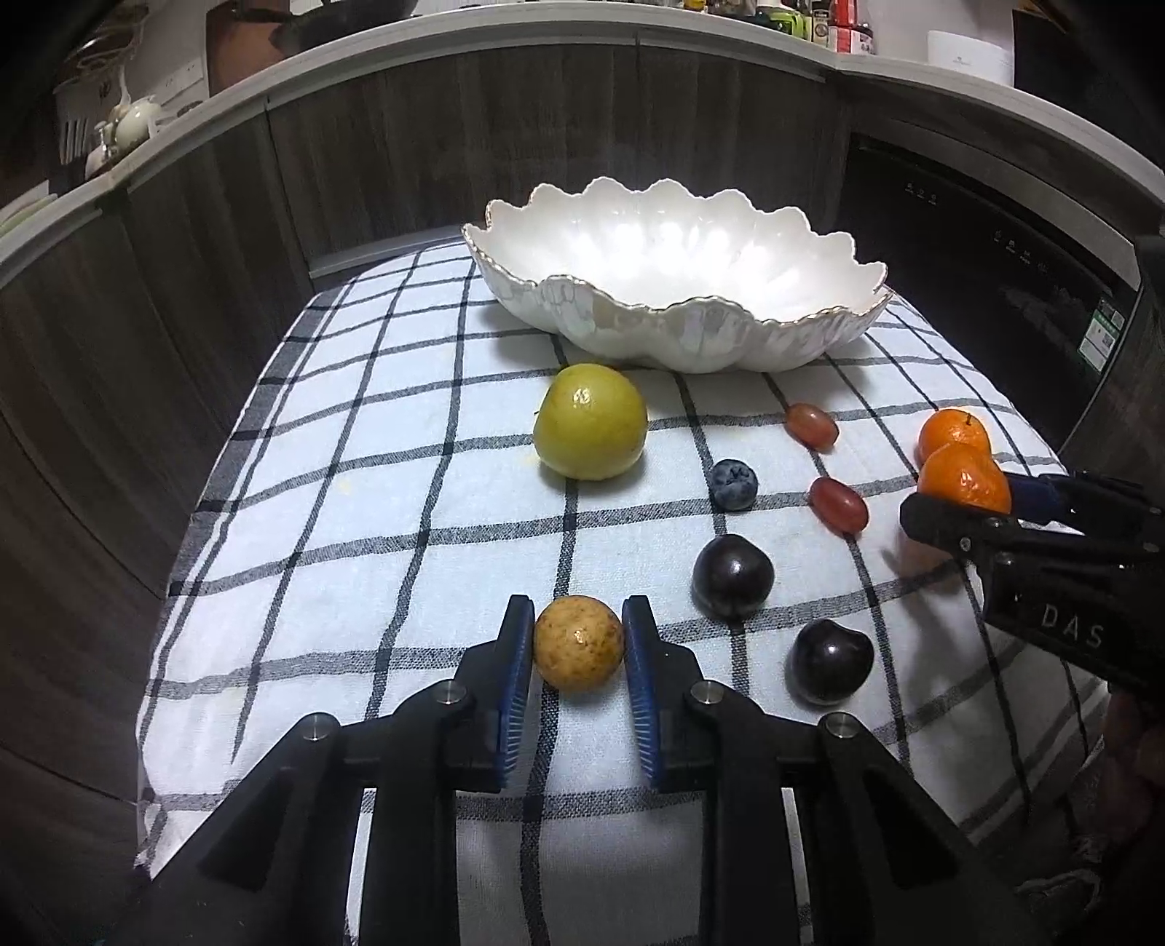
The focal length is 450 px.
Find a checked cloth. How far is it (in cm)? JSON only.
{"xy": [378, 503], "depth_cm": 18.6}
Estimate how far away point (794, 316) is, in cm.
27.7
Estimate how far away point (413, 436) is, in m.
0.214
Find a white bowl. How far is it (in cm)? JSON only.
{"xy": [677, 280], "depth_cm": 32.4}
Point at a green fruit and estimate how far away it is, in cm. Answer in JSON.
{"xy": [592, 418], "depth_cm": 16.4}
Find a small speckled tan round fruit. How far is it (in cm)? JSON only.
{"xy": [576, 632], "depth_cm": 11.1}
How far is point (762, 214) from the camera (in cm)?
31.5
